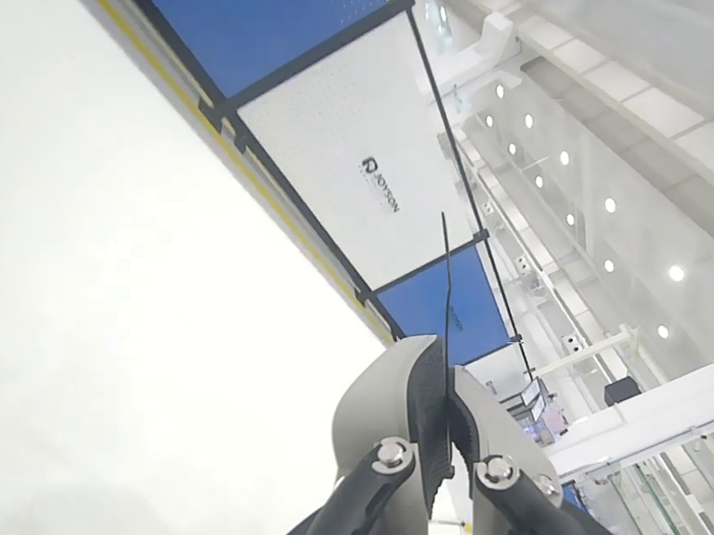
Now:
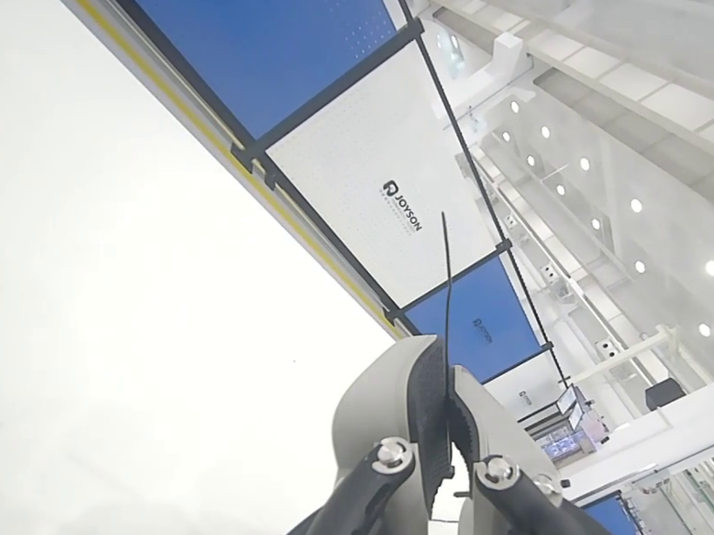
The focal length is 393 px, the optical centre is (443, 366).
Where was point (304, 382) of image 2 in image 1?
[286, 381]
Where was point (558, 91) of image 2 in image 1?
[544, 80]
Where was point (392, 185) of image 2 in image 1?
[372, 162]
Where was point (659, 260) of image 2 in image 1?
[627, 260]
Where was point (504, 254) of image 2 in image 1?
[480, 244]
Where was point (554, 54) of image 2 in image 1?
[543, 42]
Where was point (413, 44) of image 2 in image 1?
[403, 15]
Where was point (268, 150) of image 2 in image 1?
[240, 110]
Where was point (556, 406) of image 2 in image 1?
[520, 397]
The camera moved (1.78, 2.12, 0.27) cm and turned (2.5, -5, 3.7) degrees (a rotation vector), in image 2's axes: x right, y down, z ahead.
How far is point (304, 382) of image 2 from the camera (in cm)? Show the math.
Same point in image 1: (286, 381)
Lens distortion: small
Corrected for the turn = (286, 381) rotated by (-2.5, 5, -3.7) degrees = (326, 406)
Shift in y = 406 − 382 = 24 px
Pixels from centre = 406 − 366 = 40 px
Depth = (focal length × move down − pixels from centre × move ahead) ÷ shift = (393 × 2.12 − 40 × 0.27) ÷ 24 = (833.16 − 10.8) ÷ 24 = 822.36 ÷ 24 = 34.3 cm
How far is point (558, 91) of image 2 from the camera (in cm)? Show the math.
Same point in image 1: (544, 80)
Lens distortion: small
Corrected for the turn = (544, 80) rotated by (-2.5, 5, -3.7) degrees = (559, 92)
Shift in x = 559 − 558 = 1 px, too small to triangulate
Estimated depth ≈ 669.3 cm
